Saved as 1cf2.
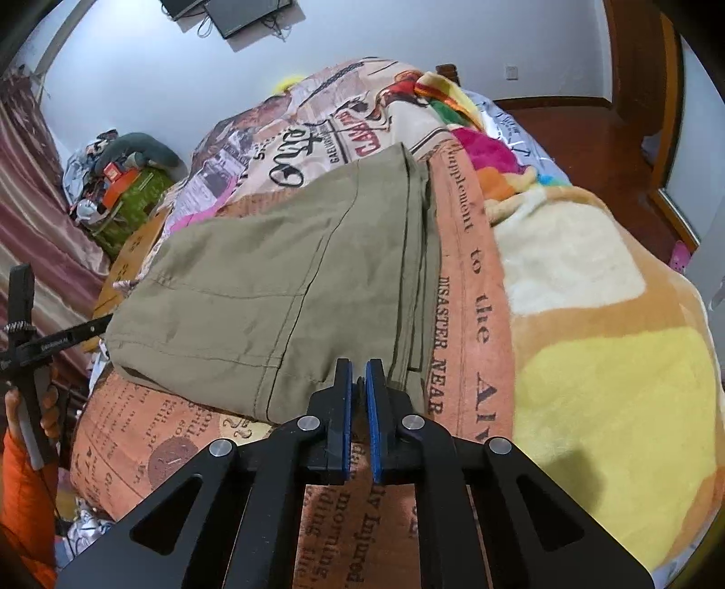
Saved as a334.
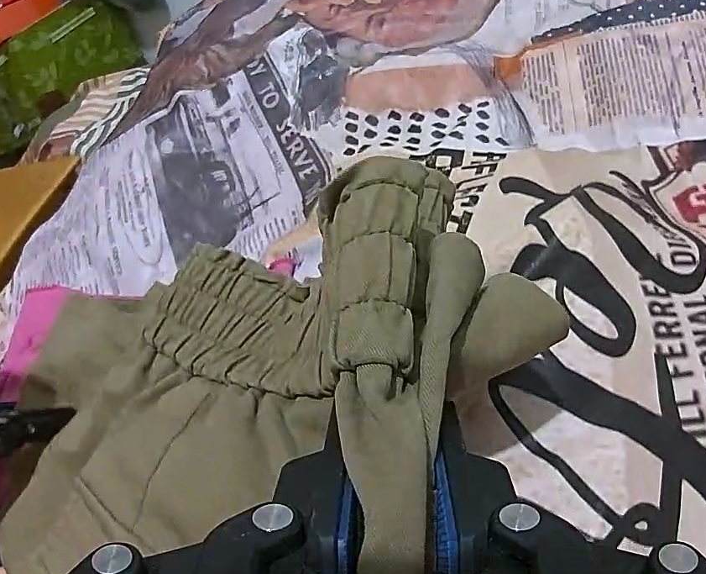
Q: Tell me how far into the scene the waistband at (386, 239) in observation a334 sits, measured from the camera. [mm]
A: About 135 mm
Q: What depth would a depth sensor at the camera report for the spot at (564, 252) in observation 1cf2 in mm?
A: About 161 mm
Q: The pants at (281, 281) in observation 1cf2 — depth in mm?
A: About 193 mm
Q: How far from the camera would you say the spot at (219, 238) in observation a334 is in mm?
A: About 391 mm
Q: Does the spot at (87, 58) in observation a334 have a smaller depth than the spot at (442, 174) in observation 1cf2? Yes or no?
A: No
